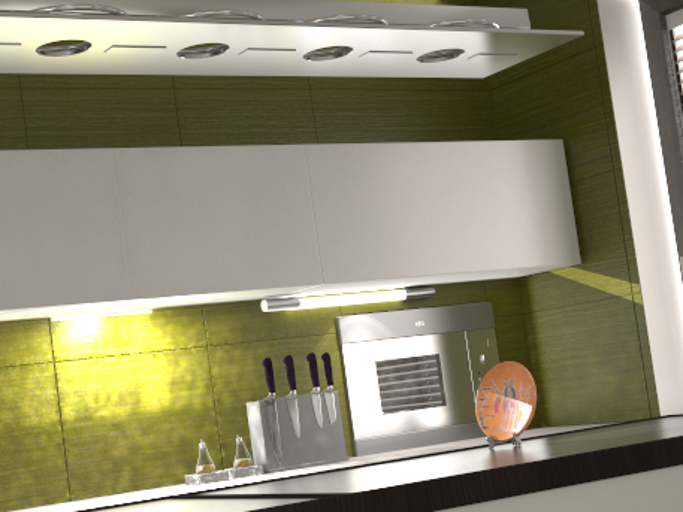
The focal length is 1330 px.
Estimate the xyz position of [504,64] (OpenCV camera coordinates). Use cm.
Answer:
(36, -43, 307)

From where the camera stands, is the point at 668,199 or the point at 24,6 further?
the point at 668,199

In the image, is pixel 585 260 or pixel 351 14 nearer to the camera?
pixel 351 14

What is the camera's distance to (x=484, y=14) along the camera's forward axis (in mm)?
2904

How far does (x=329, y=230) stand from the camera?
13.3 feet

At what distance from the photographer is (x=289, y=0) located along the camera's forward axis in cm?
262

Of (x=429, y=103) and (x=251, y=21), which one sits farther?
(x=429, y=103)

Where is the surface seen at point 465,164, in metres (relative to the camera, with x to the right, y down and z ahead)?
(0.40, -0.29, 4.41)

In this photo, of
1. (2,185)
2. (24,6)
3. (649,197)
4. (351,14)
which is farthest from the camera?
(649,197)

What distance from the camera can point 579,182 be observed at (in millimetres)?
4636

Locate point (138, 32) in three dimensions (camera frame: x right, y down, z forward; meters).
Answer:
(-0.36, -0.40, 2.36)

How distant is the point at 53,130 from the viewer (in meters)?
3.96

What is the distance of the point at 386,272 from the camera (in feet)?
13.6

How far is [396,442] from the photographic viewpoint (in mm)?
4464

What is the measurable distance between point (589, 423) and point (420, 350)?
0.63 metres

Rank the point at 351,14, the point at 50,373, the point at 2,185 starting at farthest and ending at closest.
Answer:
the point at 50,373, the point at 2,185, the point at 351,14

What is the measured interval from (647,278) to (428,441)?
2.94ft

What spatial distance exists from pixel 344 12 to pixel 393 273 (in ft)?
5.19

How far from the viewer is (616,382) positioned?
179 inches

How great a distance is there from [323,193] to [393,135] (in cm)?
70

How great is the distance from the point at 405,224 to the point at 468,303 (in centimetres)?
98

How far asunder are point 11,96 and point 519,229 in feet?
5.64

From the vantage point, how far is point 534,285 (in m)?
4.84
